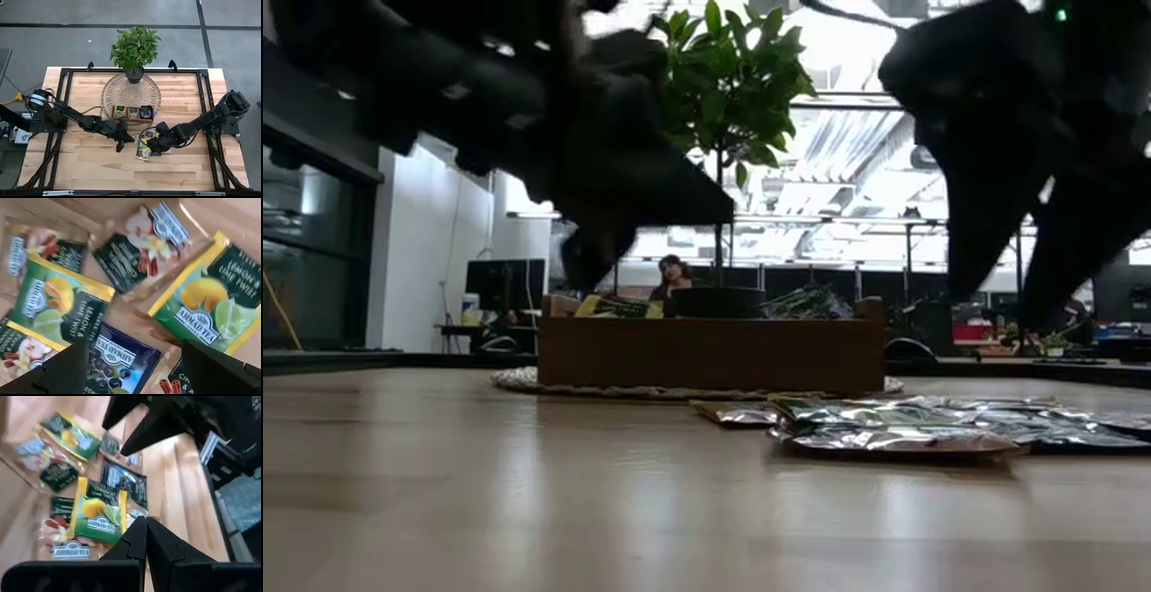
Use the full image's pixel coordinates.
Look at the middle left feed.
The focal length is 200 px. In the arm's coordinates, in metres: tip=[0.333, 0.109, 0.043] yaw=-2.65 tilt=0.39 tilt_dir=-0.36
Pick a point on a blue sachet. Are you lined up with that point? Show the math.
Blue sachet: at (116, 364)
Going straight down, the gripper lands at: (150, 331)
Error right in the picture ~ -0.026 m
Error up in the picture ~ -0.027 m
Picture right, in the arm's axes = (cos(yaw), sin(yaw)) = (cos(-2.65), sin(-2.65)) = (-0.882, -0.472)
Picture up, in the arm's axes = (-sin(yaw), cos(yaw)) = (0.472, -0.882)
Move = error right * picture right + error up * picture up = -0.026 * (-0.882, -0.472) + (-0.027) * (0.472, -0.882) = (0.010, 0.036) m
Target = tip + move = (0.333, 0.109) + (0.010, 0.036) = (0.343, 0.145) m
Distance to move = sqrt(0.010**2 + 0.036**2) = 0.037 m
Lined up (within 0.02 m)? 0.037 >= 0.02, so no
